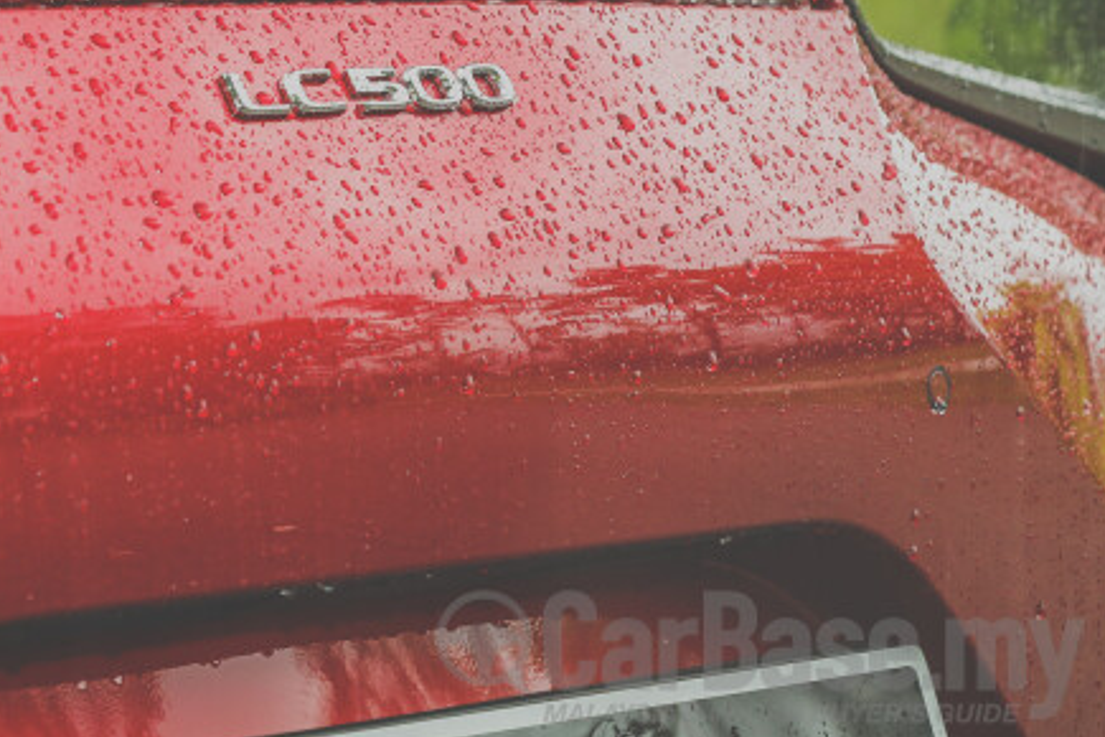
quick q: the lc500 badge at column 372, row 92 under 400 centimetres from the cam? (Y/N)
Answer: Y
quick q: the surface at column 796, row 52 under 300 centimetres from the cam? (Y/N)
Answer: Y
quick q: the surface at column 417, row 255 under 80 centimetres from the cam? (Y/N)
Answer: N
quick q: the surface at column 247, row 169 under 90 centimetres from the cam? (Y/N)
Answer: N
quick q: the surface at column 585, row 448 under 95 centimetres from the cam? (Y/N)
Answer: N
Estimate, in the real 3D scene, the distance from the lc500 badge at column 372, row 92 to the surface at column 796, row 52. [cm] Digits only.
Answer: 27.7
